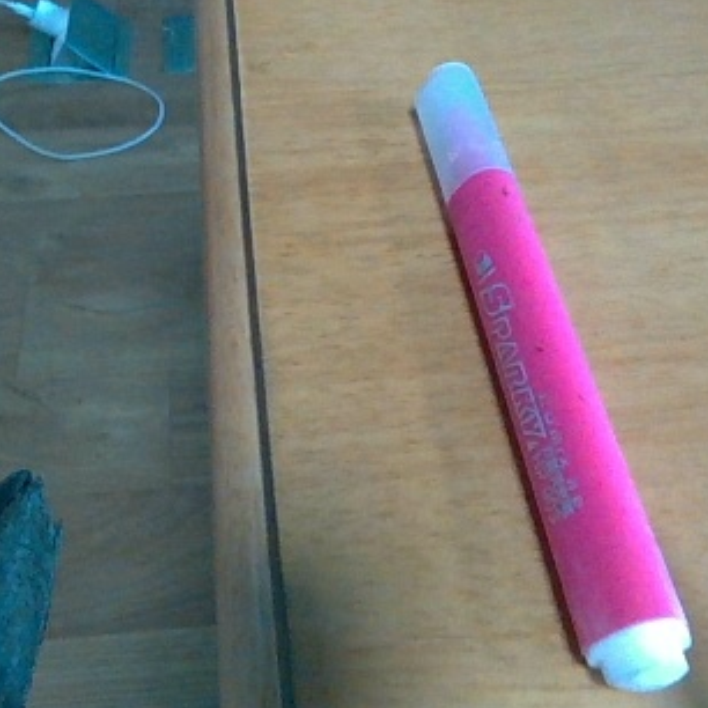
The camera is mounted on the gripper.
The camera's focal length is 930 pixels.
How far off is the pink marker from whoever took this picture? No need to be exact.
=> 6 inches
